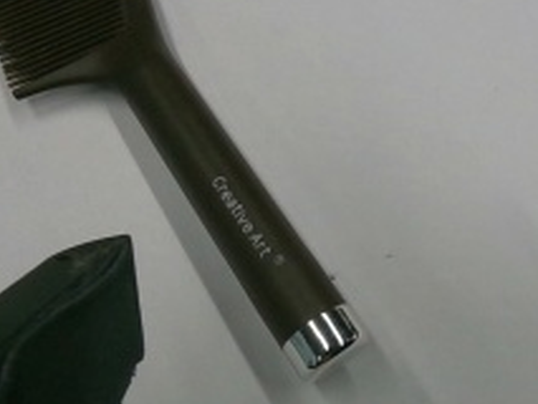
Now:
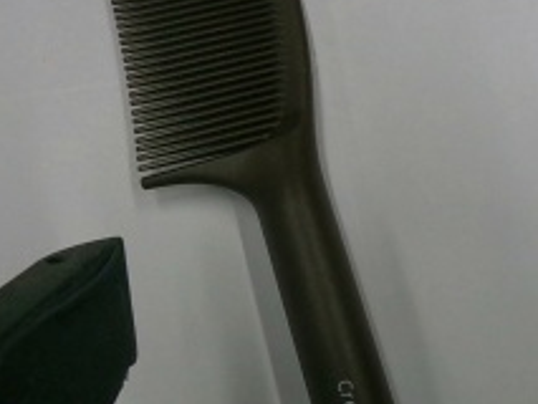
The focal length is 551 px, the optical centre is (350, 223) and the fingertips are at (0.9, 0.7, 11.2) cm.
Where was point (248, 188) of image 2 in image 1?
[109, 76]
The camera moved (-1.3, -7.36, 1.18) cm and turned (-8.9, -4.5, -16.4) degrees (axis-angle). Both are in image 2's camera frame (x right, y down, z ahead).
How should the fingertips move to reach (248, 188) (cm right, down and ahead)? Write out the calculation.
Match in image 1: (109, 76)
Lens distortion: small
Corrected for the turn = (109, 76) rotated by (8.9, 4.5, 16.4) degrees = (210, -74)
Disparity in y = -74 - 188 = -262 px
Pixels from centre = -74 - 223 = -297 px
Depth = (focal length * move down - pixels from centre * move ahead) / disparity = (551 * (-7.36) - (-297) * 1.18) / (-262) = (-4055.36 - (-350.46)) / (-262) = -3704.9 / (-262) = 14.1 cm
Right of the camera = (x - centre x) * depth / focal length = (248 - 350) * 14.1 / 551 = -2.6 cm
Down from the camera = (y - centre y) * depth / focal length = (188 - 223) * 14.1 / 551 = -0.9 cm
From the fingertips = (right, down, depth) - fingertips = (-2.6, -0.9, 14.1) - (0.9, 0.7, 11.2) = (-3.5, -1.6, 2.9) cm
If I closed now, would that point be between the fingertips? no
